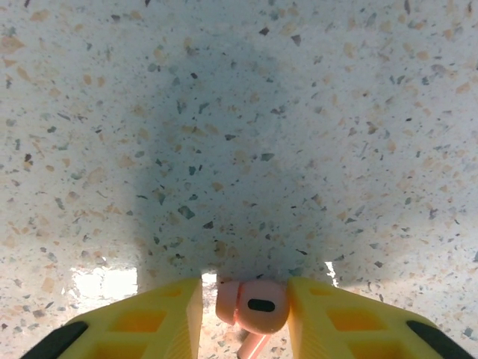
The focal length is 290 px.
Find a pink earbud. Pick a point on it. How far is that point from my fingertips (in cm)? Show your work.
Where the fingertips would meet: pixel (244, 291), depth ≈ 9.3 cm
Pink earbud: pixel (258, 304), depth ≈ 8.6 cm
Ahead = object depth - fingertip depth = 8.6 - 9.3 = -0.7 cm
Right of the fingertips ≈ 0.4 cm
Down from the fingertips ≈ 0.1 cm
Straight-line distance = √(ahead² + right² + down²) = √((-0.7)² + 0.4² + 0.1²) = 0.8 cm
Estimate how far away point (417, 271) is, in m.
0.097
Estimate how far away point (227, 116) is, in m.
0.079
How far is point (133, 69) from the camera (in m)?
0.074
